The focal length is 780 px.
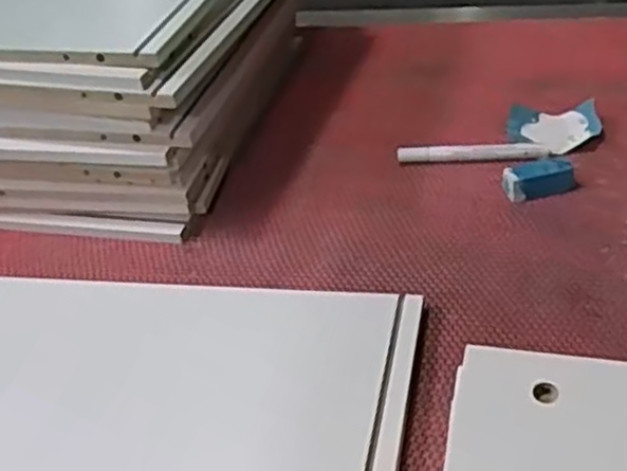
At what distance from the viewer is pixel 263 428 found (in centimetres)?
76.1

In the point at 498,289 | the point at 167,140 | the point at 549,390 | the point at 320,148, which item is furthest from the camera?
the point at 320,148

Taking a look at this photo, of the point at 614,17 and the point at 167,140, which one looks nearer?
the point at 167,140

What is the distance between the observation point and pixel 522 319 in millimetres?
593

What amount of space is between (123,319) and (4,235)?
0.635 feet

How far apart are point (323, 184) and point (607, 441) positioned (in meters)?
0.406

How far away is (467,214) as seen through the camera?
0.688m

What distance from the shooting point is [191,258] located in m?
0.710

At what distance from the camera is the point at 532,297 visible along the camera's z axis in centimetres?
60.7

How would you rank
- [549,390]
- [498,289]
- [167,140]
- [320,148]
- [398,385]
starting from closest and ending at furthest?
[549,390]
[398,385]
[498,289]
[167,140]
[320,148]

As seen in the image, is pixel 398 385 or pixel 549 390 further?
pixel 398 385

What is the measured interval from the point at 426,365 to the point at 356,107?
374mm

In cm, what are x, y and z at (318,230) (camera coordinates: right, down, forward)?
(0.5, -0.5, 70.4)

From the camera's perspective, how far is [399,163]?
756 millimetres

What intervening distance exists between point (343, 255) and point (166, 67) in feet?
0.712

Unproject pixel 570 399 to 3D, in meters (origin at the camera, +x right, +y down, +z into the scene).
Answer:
(0.148, 0.094, 0.442)

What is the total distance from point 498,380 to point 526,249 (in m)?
0.214

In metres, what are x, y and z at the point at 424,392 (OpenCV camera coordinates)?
(0.079, 0.110, 0.551)

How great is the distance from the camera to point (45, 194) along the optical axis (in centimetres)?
75.8

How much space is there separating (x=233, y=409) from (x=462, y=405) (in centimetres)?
34.6

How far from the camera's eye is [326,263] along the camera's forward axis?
0.677 metres

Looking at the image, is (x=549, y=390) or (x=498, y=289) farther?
(x=498, y=289)

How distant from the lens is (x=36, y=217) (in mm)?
790
